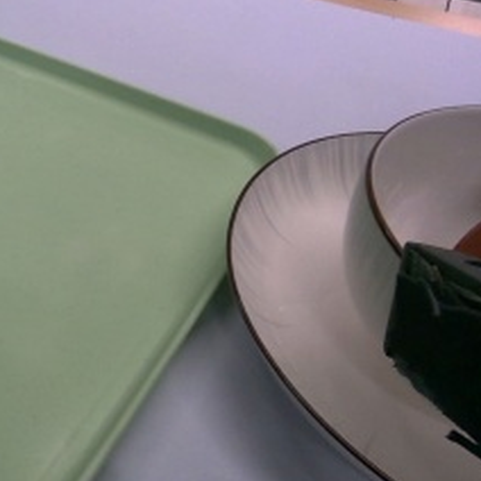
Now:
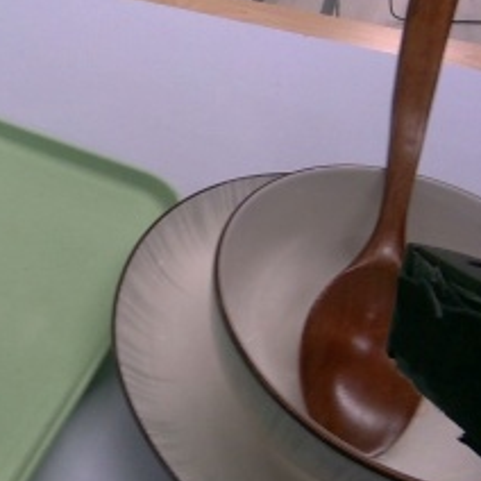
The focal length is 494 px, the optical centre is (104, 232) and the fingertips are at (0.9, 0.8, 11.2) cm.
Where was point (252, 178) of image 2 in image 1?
[358, 134]
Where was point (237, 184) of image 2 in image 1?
[345, 139]
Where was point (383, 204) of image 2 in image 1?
out of view
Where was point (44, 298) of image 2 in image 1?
[139, 240]
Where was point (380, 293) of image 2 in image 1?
out of view
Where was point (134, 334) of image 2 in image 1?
[248, 276]
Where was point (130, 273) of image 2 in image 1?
[241, 214]
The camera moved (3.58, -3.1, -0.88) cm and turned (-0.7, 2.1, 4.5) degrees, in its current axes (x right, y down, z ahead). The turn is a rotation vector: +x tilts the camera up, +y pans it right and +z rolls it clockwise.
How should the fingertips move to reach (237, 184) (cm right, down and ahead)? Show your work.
In image 1: (345, 139)
Lens distortion: small
With the camera's turn undone = (345, 139) rotated by (0.7, -2.1, -4.5) degrees = (315, 117)
Parallax in x = 315 - 237 = 78 px
Pixels from centre = 315 - 104 = 211 px
Depth = (focal length * move right - pixels from centre * move ahead) / parallax = (494 * 3.58 - 211 * (-0.88)) / 78 = (1768.52 - (-185.68)) / 78 = 1954.2 / 78 = 25.1 cm
Right of the camera = (x - centre x) * depth / focal length = (237 - 104) * 25.1 / 494 = 6.8 cm
Down from the camera = (y - centre y) * depth / focal length = (184 - 232) * 25.1 / 494 = -2.4 cm
From the fingertips = (right, down, depth) - fingertips = (6.8, -2.4, 25.1) - (0.9, 0.8, 11.2) = (5.9, -3.2, 13.9) cm
Would the fingertips close on that exact spot? no
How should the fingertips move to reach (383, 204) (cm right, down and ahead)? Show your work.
In image 1: out of view, so can't triangulate
Depth by eye ≈ 17.6 cm
Right of the camera = (x - centre x) * depth / focal length = (383 - 104) * 17.6 / 494 = 9.9 cm
Down from the camera = (y - centre y) * depth / focal length = (204 - 232) * 17.6 / 494 = -1.0 cm
From the fingertips = (right, down, depth) - fingertips = (9.9, -1.0, 17.6) - (0.9, 0.8, 11.2) = (9.0, -1.8, 6.4) cm
Would the fingertips close on that exact spot? no
